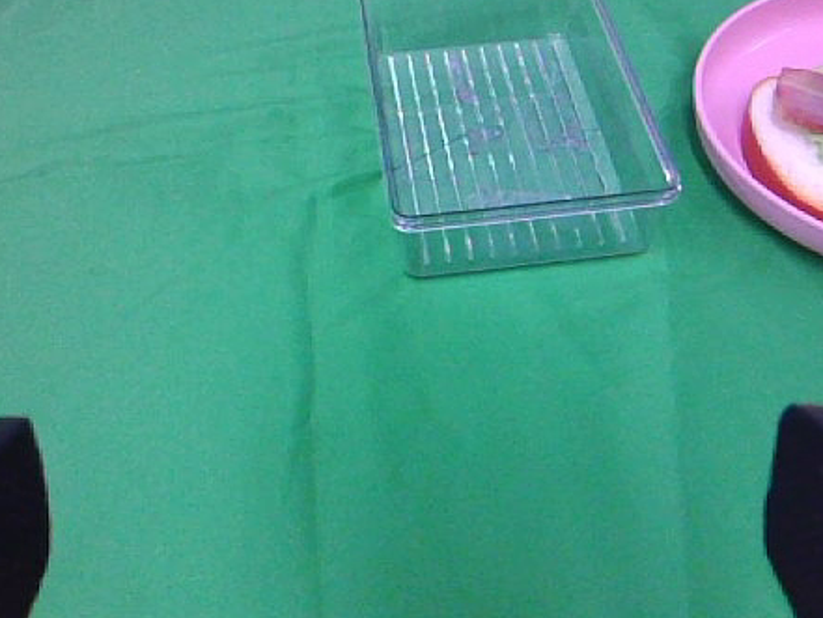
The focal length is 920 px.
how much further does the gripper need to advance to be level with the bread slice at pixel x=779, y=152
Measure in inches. ~13.5 in
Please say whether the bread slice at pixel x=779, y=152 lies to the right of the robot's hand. yes
